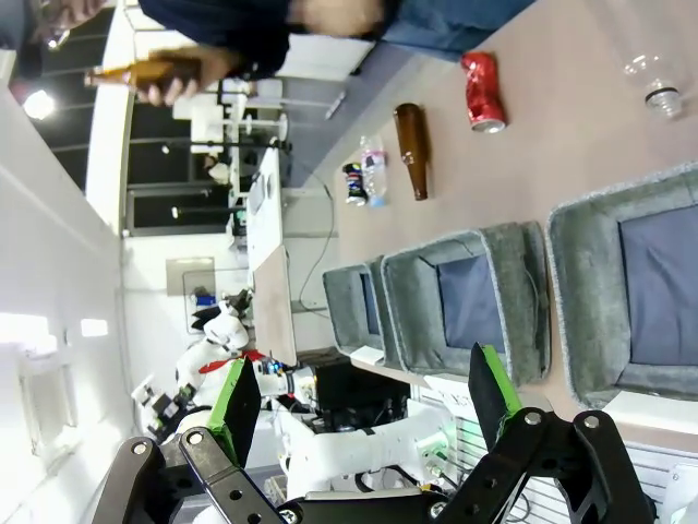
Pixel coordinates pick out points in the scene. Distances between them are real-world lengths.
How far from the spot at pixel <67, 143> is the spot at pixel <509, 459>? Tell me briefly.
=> Best guess: 232.8 inches.
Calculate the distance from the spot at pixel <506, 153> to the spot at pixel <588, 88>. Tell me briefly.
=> They're about 6.8 inches apart.
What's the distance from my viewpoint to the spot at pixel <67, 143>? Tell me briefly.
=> 166.6 inches.
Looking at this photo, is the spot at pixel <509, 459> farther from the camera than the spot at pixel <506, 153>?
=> No.
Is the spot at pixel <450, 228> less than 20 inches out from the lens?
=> No.
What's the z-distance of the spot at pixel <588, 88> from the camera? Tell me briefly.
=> About 15.6 inches.
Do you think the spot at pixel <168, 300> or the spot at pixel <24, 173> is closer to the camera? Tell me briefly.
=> The spot at pixel <24, 173>, by the look of it.
